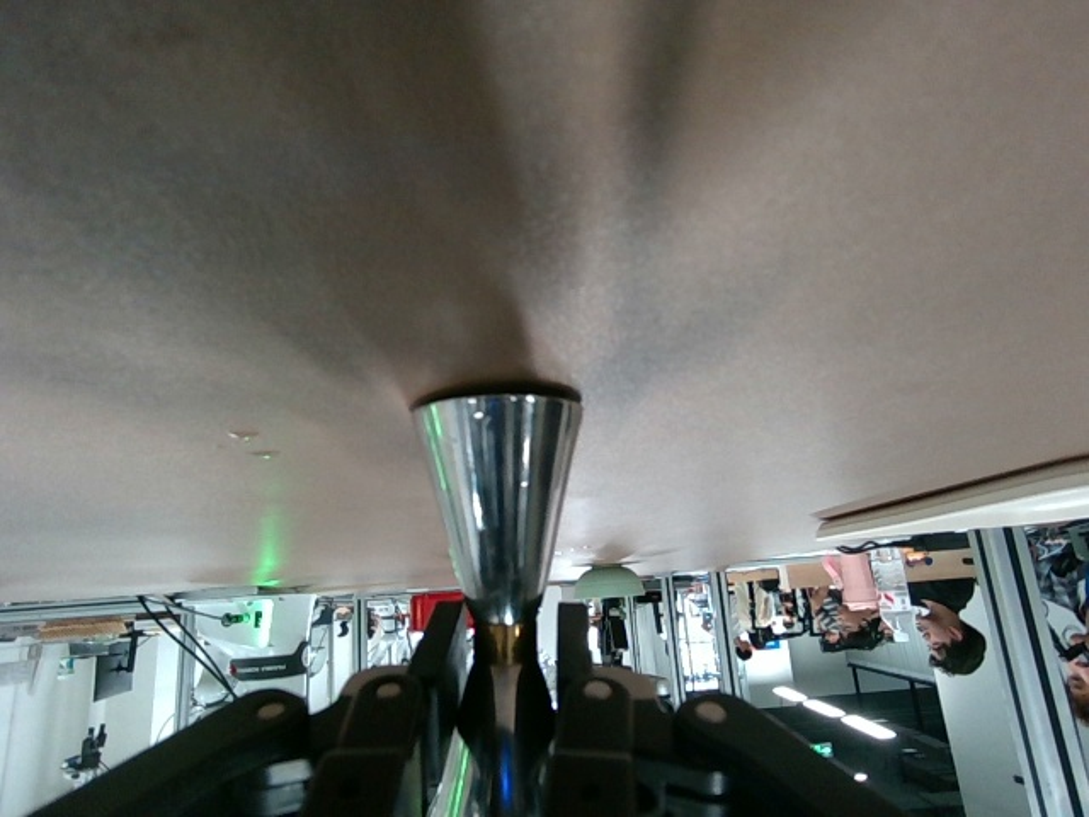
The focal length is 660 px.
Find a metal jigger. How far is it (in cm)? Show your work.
Location: (501, 450)
Edge pixels: (495, 394), (545, 751)
Apparent size = sqrt((545 - 495)^2 + (751 - 394)^2) = 360 px
Physical size ≈ 7.6 cm
Distance = focal length * physical size / apparent size = 660 * 7.6 / 360 = 13.9 cm
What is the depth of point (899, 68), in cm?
6.0
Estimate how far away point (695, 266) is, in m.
0.097
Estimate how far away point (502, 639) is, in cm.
14.4
